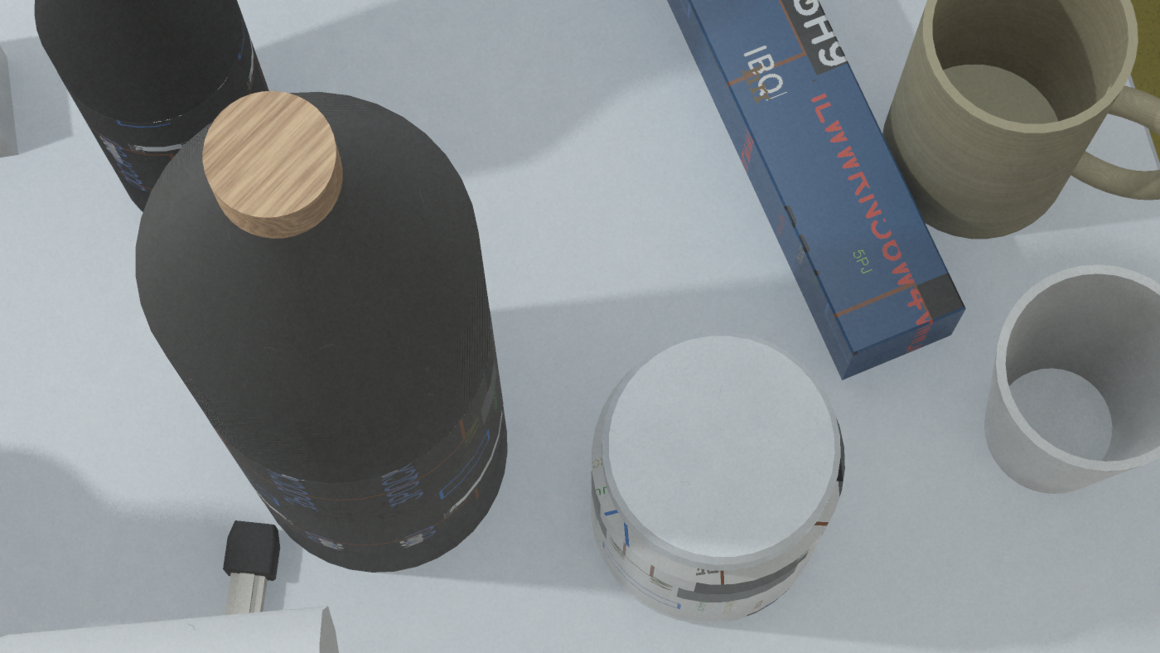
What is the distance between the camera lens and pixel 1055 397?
855 millimetres

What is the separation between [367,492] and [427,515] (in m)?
0.063

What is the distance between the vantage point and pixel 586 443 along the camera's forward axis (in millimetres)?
855

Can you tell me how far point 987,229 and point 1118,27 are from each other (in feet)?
0.340

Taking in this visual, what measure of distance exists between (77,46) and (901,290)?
0.934ft

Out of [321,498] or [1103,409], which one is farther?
[1103,409]

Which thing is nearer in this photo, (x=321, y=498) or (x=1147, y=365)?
(x=321, y=498)

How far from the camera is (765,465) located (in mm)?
741

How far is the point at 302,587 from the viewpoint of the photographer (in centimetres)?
84.2

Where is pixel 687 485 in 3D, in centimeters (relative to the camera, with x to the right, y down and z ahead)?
(3.2, 4.7, 74.0)

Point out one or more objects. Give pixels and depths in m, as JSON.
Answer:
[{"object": "plug", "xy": [250, 564], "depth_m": 0.831}, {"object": "cup", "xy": [1077, 380], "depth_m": 0.856}]

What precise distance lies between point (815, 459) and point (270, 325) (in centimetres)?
21.1

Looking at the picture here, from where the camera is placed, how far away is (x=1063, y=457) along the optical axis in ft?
2.507

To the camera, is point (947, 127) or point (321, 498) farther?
point (947, 127)

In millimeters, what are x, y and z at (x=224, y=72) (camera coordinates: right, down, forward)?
(-110, -78, 763)

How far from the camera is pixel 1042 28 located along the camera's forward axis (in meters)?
0.841

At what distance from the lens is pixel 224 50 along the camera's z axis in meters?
0.752

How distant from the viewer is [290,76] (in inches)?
35.04
